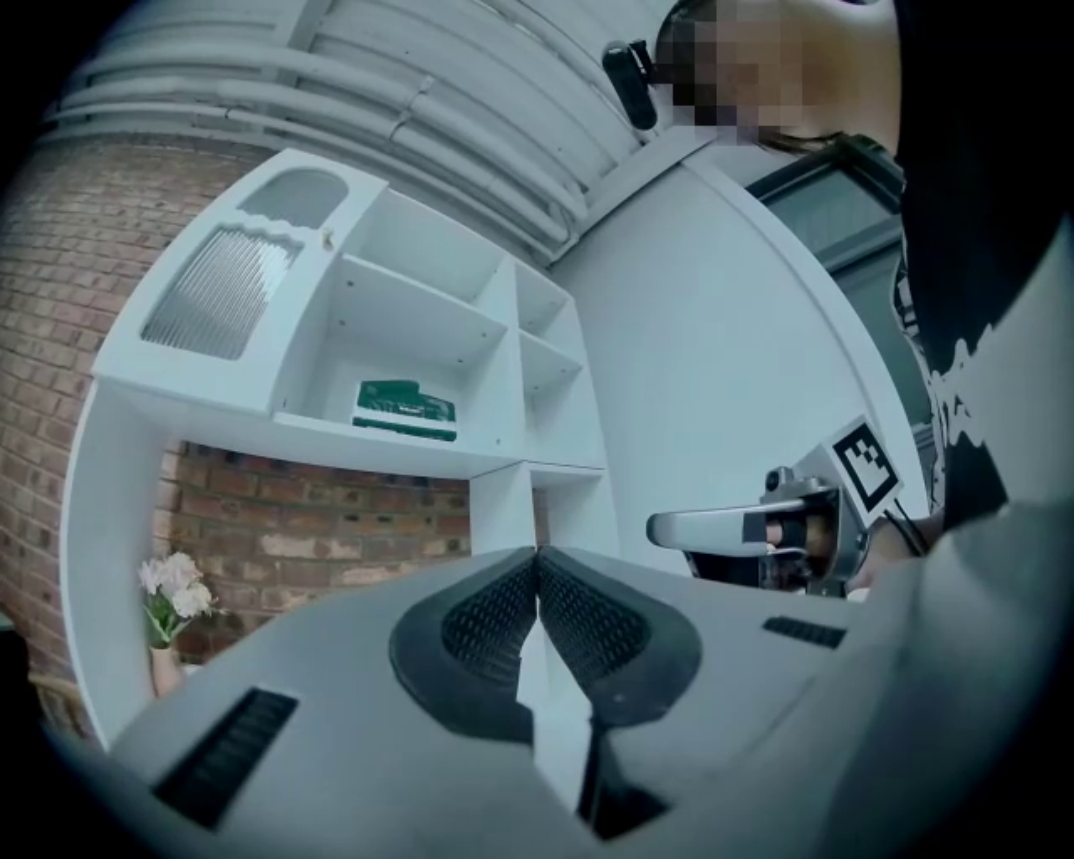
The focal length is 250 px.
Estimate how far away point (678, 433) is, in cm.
84.8
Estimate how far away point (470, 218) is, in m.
1.111
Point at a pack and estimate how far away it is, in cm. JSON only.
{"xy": [403, 410], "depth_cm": 36.0}
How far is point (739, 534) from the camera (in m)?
0.121
